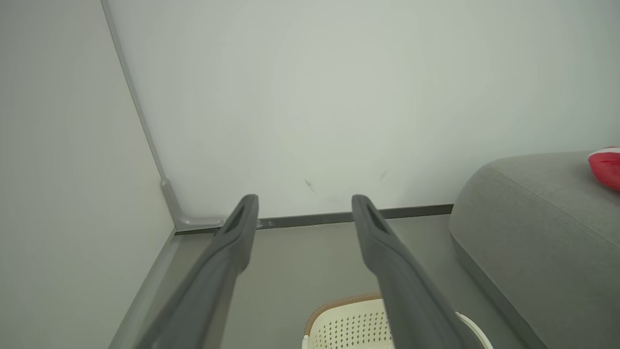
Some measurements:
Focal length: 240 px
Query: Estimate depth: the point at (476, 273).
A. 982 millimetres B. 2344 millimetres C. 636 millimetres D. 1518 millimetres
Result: C. 636 millimetres
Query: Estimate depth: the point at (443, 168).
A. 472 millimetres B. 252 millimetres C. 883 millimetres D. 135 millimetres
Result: C. 883 millimetres
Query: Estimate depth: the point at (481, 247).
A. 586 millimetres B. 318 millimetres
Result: A. 586 millimetres
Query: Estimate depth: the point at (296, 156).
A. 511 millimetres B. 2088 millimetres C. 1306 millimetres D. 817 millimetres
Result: D. 817 millimetres
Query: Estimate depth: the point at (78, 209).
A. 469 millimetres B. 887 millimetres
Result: A. 469 millimetres
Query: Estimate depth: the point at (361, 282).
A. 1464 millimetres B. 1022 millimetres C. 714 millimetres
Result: C. 714 millimetres
